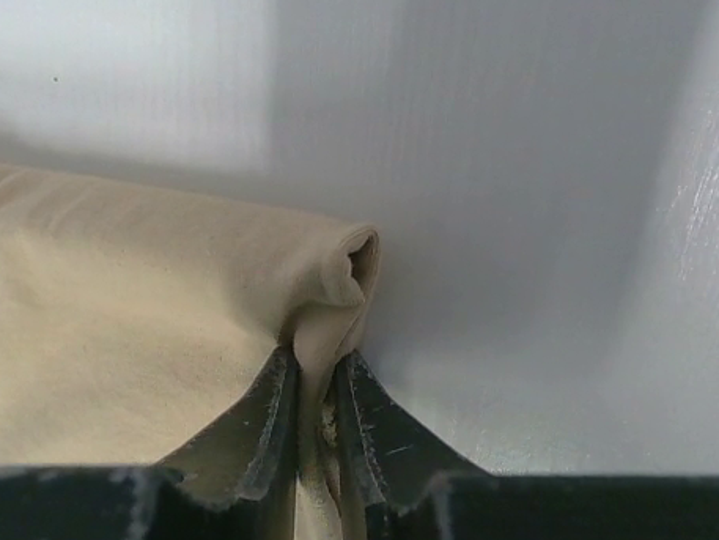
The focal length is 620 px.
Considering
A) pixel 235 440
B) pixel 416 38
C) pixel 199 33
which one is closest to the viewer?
pixel 235 440

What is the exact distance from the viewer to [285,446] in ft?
0.333

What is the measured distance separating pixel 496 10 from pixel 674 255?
0.055m

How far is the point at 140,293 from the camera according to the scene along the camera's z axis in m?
0.158

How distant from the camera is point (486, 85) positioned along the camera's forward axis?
11.7cm

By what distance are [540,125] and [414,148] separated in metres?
0.025

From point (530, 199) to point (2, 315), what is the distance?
0.544 feet

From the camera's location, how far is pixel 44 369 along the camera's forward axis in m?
0.191

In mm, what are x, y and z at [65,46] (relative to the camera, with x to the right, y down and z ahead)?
(-78, -59, 159)

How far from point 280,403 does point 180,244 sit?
60mm

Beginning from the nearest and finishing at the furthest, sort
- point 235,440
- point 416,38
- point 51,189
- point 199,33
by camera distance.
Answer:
point 235,440 < point 416,38 < point 199,33 < point 51,189

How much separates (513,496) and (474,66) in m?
0.098

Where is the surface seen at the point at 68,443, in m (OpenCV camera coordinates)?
(-0.098, 0.058, 0.199)

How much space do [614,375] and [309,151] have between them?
0.080 m

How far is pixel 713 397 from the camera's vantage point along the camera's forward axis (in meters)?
0.119

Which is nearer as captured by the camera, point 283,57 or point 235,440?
point 235,440

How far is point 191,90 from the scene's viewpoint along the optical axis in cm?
14.7

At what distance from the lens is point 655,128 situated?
0.107 m

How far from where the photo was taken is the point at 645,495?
33 mm

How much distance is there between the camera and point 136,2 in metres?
0.145

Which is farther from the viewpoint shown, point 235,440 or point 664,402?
point 664,402

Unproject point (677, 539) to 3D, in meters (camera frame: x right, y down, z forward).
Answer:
(0.017, 0.014, 0.032)
